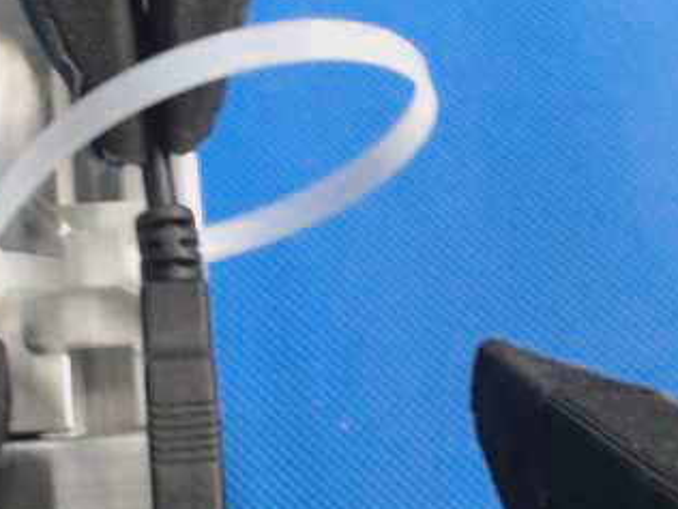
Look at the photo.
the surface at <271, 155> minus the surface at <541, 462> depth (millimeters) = 86
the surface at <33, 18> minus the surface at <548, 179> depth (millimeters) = -70
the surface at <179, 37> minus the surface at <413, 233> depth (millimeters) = -65
